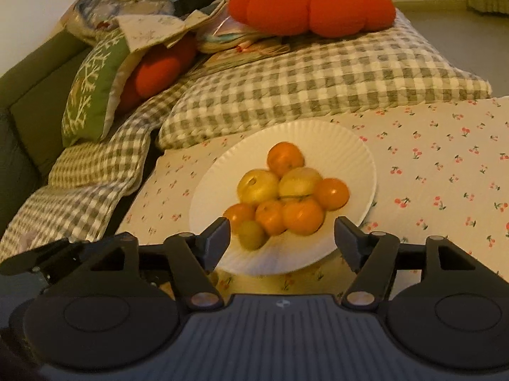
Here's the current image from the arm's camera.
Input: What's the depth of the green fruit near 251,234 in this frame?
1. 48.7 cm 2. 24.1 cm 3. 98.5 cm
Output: 2.
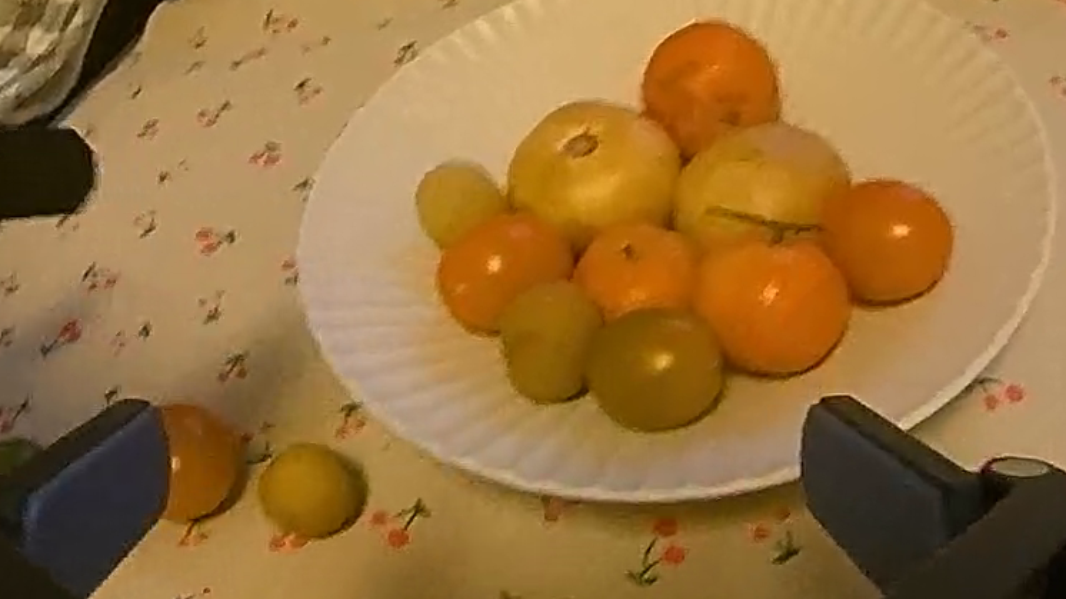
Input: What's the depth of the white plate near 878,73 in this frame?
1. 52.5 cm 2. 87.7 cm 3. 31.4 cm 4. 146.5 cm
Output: 3.
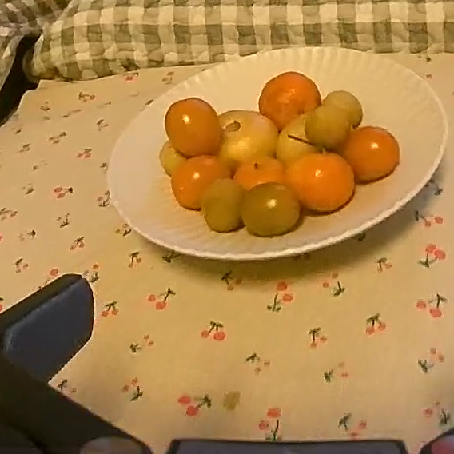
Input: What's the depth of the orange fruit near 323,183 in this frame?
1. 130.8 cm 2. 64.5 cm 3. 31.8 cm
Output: 3.
